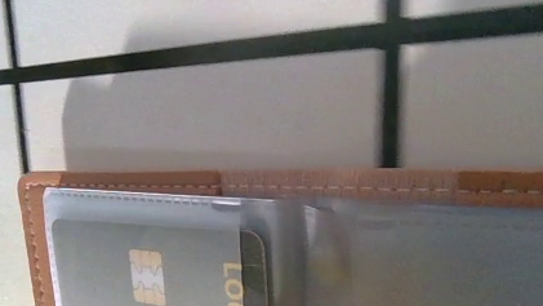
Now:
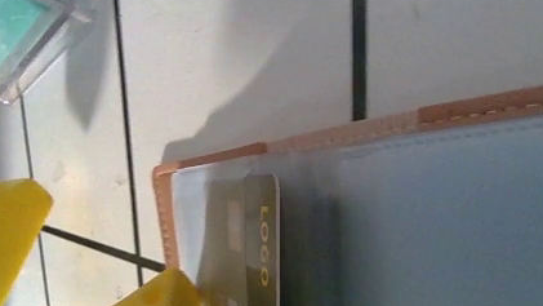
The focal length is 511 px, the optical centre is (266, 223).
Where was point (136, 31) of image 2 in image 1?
[49, 151]
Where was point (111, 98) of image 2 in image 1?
[11, 224]
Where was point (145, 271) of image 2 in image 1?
out of view
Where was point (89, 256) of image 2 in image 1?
out of view
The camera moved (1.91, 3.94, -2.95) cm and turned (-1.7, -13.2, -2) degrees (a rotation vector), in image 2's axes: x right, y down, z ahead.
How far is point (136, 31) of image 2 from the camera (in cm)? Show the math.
In image 1: (49, 151)
Lens distortion: small
Corrected for the turn = (49, 151) rotated by (1.7, 13.2, 2) degrees = (180, 136)
Parallax in y = 136 − 31 = 105 px
Pixels from centre = 136 − 223 = -87 px
Depth = (focal length × move down − pixels from centre × move ahead) ÷ parallax = (511 × 3.94 − (-87) × (-2.95)) ÷ 105 = (2013.34 − 256.65) ÷ 105 = 1756.69 ÷ 105 = 16.7 cm
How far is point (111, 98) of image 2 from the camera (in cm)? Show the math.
In image 1: (11, 224)
Lens distortion: small
Corrected for the turn = (11, 224) rotated by (1.7, 13.2, 2) degrees = (145, 203)
Parallax in y = 203 − 98 = 105 px
Pixels from centre = 203 − 223 = -20 px
Depth = (focal length × move down − pixels from centre × move ahead) ÷ parallax = (511 × 3.94 − (-20) × (-2.95)) ÷ 105 = (2013.34 − 59) ÷ 105 = 1954.34 ÷ 105 = 18.6 cm
